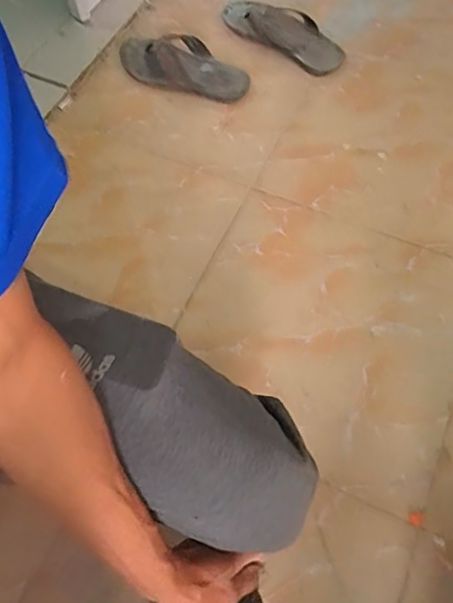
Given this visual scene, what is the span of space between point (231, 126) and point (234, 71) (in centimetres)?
13.1

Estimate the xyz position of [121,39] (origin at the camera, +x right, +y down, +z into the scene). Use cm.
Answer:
(-21.1, -52.5, 105.0)

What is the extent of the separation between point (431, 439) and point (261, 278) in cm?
33.0

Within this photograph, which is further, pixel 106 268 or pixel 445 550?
pixel 106 268

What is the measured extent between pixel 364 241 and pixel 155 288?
343 mm

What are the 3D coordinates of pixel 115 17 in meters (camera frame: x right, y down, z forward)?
(-0.232, -0.592, 1.094)

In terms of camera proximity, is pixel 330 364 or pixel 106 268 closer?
pixel 330 364

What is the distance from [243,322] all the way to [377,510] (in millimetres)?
307

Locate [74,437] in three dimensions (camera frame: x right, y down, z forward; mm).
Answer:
(-116, 104, 404)

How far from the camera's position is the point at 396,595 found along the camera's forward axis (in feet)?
2.043

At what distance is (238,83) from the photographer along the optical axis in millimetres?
1010

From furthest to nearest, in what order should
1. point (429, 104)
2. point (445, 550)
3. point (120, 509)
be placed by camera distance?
point (429, 104), point (445, 550), point (120, 509)

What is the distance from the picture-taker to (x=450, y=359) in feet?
2.448

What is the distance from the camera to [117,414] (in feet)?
1.471

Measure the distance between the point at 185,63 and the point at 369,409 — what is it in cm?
72.6

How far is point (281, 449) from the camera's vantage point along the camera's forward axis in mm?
485

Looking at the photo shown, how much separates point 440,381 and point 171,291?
0.410 m

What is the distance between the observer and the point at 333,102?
1008 millimetres

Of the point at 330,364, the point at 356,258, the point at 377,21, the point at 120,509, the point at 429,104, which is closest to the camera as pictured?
the point at 120,509

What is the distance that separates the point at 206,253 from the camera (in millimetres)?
838

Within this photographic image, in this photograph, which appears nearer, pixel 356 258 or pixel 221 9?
pixel 356 258

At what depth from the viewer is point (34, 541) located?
653mm

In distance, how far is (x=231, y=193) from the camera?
90.3 cm
